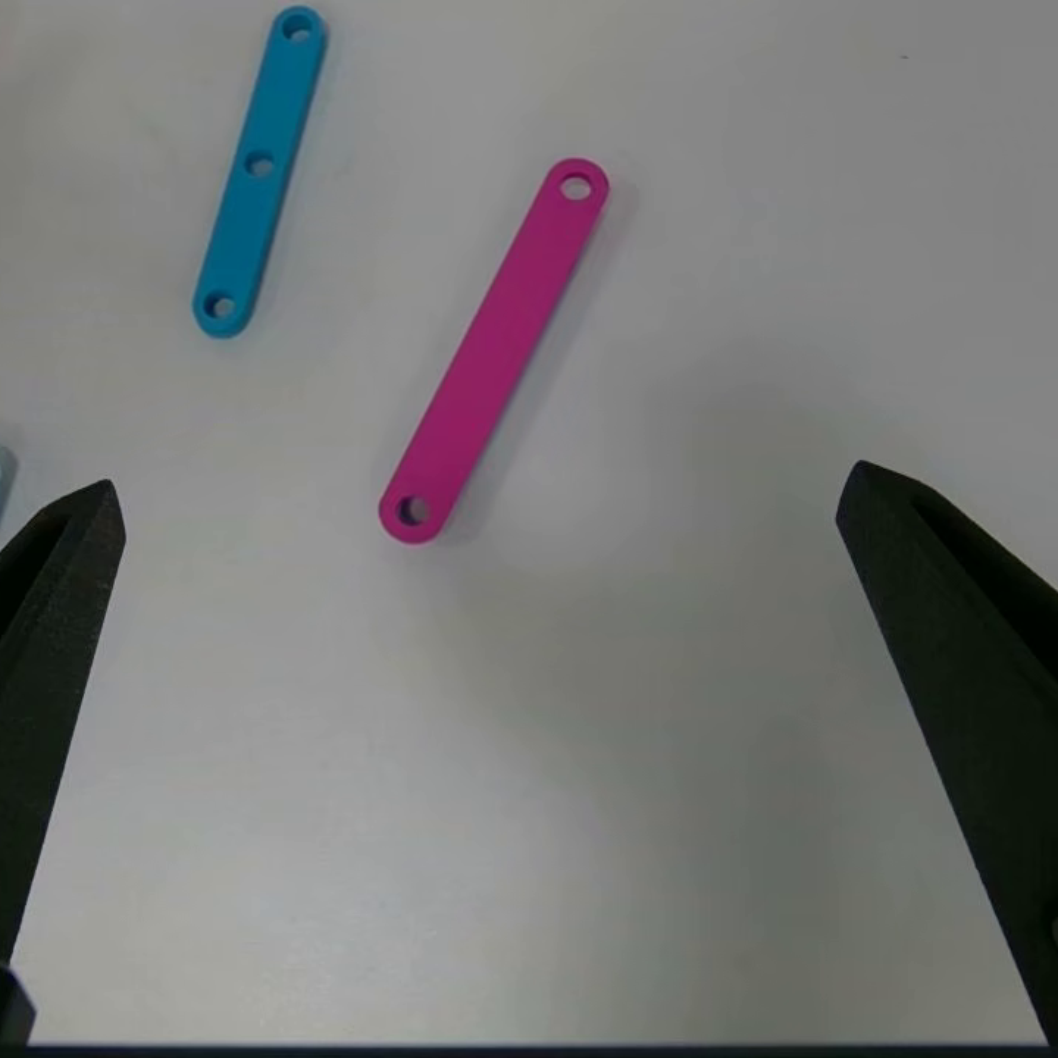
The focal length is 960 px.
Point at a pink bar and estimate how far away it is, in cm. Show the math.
Position in the image: (443, 453)
Endpoints: (399, 540), (590, 162)
Size in the image = √((590 - 399)² + (540 - 162)²) = 424 px
True size ≈ 13.0 cm
Depth = focal length × true size / size in the image = 960 × 13.0 / 424 = 29.4 cm
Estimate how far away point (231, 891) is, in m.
0.272
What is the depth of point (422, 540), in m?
0.274
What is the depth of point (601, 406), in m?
0.289
